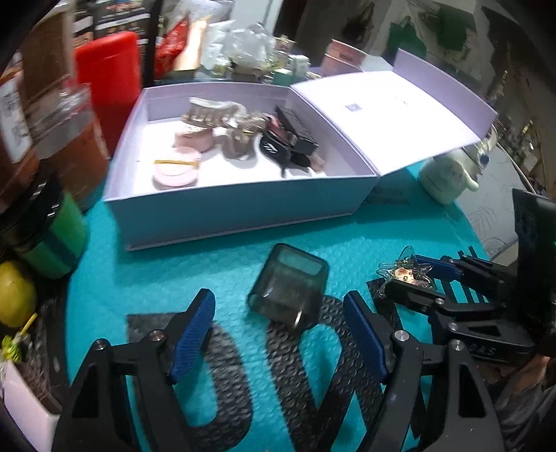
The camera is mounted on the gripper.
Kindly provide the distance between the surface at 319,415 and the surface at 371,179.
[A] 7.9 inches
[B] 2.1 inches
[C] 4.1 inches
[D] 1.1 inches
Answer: A
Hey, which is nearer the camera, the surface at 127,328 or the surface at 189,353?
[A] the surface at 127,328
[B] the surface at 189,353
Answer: B
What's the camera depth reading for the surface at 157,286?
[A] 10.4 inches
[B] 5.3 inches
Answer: B
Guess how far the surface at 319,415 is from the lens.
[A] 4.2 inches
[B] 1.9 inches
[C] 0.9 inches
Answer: A
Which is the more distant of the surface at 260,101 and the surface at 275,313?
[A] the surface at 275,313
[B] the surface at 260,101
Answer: B
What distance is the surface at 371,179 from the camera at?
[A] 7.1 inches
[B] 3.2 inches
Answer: A
